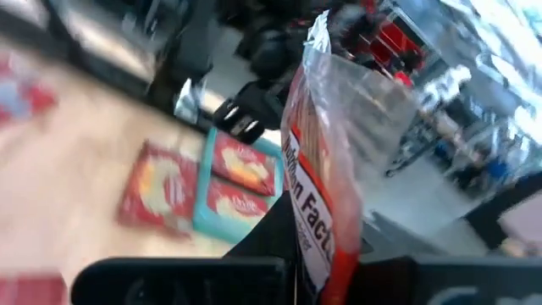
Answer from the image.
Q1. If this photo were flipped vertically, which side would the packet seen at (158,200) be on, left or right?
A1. Left.

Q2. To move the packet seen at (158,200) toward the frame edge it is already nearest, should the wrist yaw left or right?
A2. Right.

